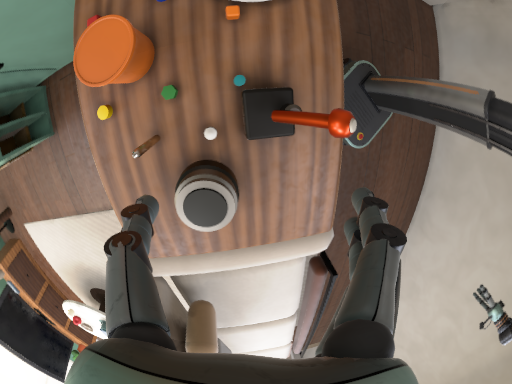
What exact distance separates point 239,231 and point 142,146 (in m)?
0.335

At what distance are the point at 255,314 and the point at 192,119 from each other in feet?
4.105

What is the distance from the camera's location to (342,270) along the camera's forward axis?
2052 mm

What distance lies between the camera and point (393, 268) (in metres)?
0.053

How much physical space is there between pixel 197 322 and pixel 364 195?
867 mm

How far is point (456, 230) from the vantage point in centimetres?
121.0

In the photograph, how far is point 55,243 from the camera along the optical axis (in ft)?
4.212

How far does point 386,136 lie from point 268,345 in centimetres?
220.3

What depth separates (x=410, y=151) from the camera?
4.662ft

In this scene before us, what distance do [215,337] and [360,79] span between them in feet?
4.745

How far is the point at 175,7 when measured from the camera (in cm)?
25.1

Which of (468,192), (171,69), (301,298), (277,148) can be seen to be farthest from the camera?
(301,298)

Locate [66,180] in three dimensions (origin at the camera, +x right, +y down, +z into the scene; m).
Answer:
(-1.517, -0.092, 1.065)

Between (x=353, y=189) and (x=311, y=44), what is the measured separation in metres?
1.394

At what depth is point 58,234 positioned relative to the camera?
124.5 centimetres

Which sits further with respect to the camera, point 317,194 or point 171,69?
point 317,194

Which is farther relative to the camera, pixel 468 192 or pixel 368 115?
pixel 468 192

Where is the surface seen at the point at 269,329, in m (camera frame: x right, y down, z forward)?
(0.109, 1.111, 1.330)

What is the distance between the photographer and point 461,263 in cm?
110.4

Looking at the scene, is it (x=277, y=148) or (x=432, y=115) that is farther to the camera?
(x=432, y=115)

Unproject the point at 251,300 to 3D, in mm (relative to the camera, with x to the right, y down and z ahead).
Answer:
(-27, 643, 1053)

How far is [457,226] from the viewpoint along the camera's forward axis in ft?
3.934

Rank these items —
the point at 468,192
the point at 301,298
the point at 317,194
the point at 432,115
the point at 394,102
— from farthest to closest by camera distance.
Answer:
the point at 301,298
the point at 468,192
the point at 394,102
the point at 432,115
the point at 317,194
